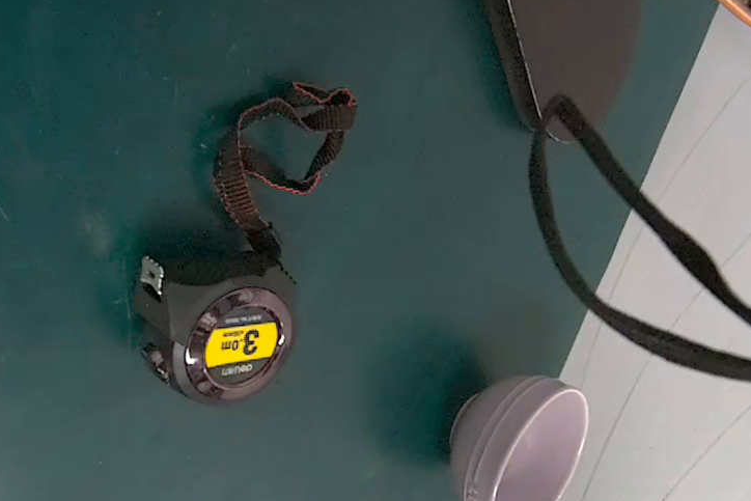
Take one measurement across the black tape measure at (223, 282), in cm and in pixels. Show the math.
Actual size ≈ 12.3 cm
Opposite edges: (192, 398), (273, 98)
Apparent size = √((273 − 192)² + (398 − 98)²) = 311 px
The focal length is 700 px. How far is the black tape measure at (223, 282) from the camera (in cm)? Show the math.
Distance = focal length × actual size ÷ apparent size = 700 × 12.3 ÷ 311 = 27.7 cm
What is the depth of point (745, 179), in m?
0.579
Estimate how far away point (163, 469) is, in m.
0.325
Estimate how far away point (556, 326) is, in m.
0.557
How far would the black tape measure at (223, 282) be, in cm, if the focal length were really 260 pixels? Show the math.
Distance = focal length × actual size ÷ apparent size = 260 × 12.3 ÷ 311 = 10.3 cm
